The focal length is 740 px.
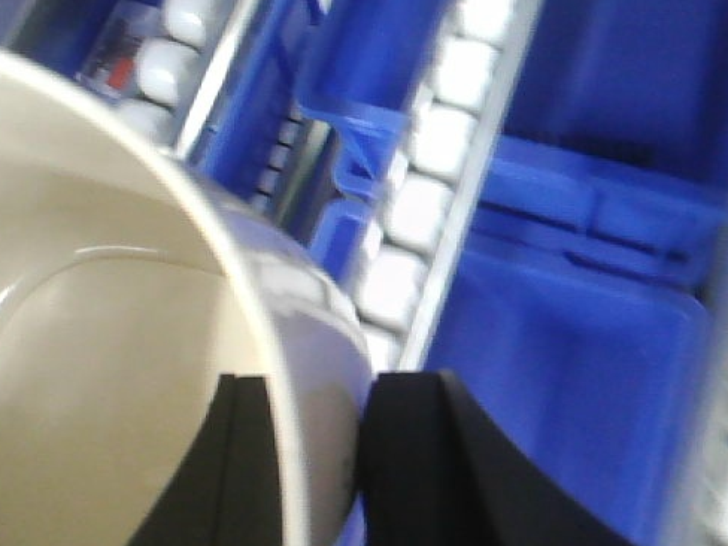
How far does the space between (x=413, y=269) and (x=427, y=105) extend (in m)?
0.082

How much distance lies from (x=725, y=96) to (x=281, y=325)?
716 mm

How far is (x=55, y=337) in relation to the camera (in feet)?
0.591

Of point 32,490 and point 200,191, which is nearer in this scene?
point 200,191

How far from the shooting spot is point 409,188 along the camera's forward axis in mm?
336

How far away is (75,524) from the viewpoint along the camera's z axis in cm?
17.4

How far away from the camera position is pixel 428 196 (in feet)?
1.096

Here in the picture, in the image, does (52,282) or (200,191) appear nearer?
(200,191)

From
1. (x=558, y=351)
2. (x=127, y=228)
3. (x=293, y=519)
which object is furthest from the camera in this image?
(x=558, y=351)

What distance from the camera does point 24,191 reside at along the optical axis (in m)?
0.157

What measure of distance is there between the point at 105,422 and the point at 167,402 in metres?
0.016

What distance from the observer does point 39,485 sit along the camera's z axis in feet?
0.578

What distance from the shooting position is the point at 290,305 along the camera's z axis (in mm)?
101

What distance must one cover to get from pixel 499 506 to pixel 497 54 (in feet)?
1.008

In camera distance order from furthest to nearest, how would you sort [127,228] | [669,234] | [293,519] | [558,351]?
[558,351] → [669,234] → [127,228] → [293,519]

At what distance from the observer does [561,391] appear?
0.808 metres

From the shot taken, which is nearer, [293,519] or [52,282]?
[293,519]

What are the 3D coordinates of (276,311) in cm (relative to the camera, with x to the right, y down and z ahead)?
(-1.1, 0.5, 9.4)

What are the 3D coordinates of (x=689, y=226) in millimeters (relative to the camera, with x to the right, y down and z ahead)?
(240, -35, 557)

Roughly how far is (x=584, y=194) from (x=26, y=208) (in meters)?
0.487

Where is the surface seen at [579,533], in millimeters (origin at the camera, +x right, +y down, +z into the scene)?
(22, 26, 78)

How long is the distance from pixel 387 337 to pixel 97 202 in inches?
6.90

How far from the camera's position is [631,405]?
2.424 ft
